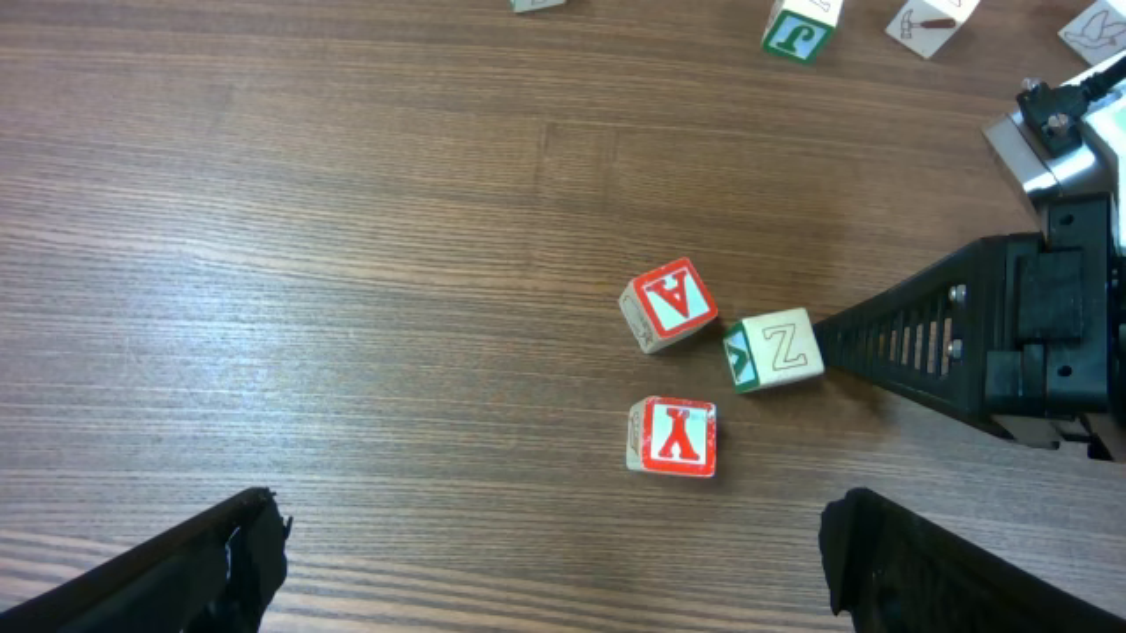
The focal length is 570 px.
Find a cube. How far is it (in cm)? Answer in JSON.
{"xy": [671, 440], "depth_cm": 22.7}
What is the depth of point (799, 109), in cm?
31.1
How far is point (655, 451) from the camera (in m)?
0.23
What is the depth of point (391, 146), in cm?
28.8
